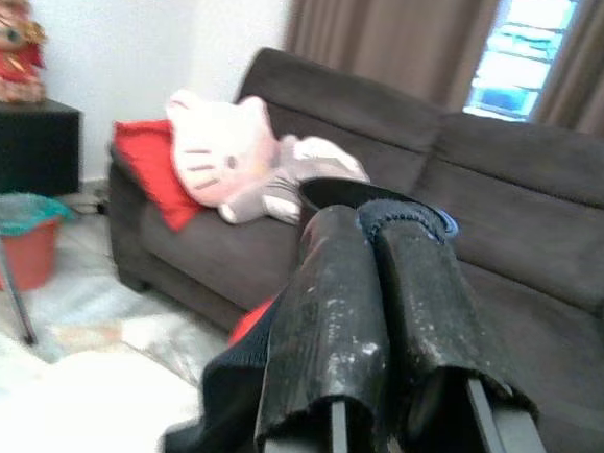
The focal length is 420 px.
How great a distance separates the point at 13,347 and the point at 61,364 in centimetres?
15.3

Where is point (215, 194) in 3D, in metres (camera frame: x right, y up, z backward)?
(-0.255, 0.094, -1.257)

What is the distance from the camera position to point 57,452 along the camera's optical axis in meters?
0.972

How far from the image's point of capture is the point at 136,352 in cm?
130.6

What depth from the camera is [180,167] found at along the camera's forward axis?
1.213m

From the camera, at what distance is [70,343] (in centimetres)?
127.4

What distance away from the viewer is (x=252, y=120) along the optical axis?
1.395m

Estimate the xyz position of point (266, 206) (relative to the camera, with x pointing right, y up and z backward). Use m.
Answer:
(-0.107, 0.061, -1.286)

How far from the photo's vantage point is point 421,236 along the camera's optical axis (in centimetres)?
7.5

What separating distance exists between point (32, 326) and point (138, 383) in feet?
1.318

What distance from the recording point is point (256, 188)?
1.286 meters

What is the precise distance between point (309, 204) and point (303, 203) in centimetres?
2.6

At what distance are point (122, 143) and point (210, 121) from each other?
0.879ft

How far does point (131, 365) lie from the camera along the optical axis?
4.110 ft

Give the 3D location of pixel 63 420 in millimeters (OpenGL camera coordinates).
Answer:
(-587, -476, -1044)

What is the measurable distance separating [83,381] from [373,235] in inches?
51.50

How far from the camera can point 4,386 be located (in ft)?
3.576

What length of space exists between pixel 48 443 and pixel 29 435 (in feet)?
0.159
